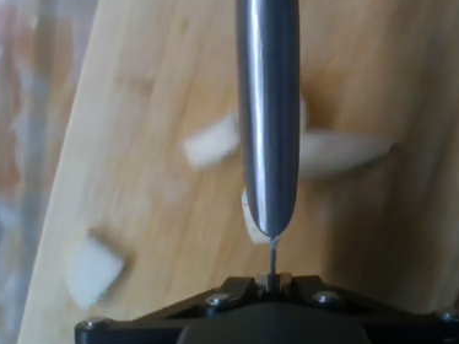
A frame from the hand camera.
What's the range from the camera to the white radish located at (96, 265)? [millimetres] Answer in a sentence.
Measured from the camera, the white radish located at (96, 265) is 304 millimetres away.
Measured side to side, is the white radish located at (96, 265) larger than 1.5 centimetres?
Yes.
